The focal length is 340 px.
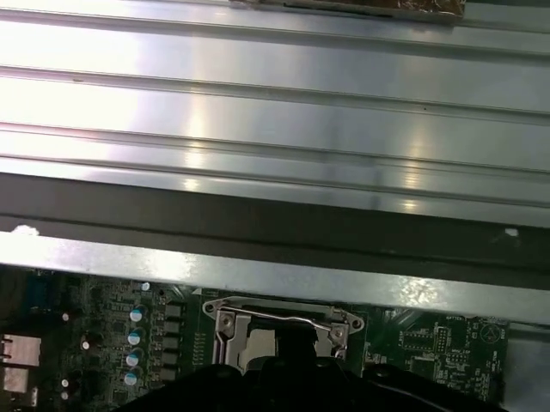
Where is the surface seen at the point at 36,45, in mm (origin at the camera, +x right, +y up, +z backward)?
(-160, 111, -226)

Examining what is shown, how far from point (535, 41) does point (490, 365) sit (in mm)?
214

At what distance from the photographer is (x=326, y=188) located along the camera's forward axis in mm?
231

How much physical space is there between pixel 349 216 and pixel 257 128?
177 mm

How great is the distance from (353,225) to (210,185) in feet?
0.591

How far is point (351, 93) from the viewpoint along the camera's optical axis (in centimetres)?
22.9

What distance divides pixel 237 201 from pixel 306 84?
7.33 inches

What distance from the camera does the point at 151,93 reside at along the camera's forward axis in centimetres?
22.9

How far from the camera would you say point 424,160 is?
22.6 centimetres

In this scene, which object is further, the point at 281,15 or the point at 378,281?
the point at 281,15

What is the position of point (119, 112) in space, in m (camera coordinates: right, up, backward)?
(-0.105, 0.067, -0.229)

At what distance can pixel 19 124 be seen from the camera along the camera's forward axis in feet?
0.754

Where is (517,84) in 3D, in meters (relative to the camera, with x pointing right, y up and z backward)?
(0.163, 0.084, -0.225)

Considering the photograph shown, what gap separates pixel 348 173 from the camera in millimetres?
230

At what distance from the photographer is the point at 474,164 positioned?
22.1 centimetres

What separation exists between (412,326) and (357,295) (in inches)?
6.96

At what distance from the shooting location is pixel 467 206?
0.222 meters

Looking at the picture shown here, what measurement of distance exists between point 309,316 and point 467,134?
0.159 m

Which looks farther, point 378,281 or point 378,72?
point 378,72

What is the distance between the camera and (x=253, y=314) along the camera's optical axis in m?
0.215
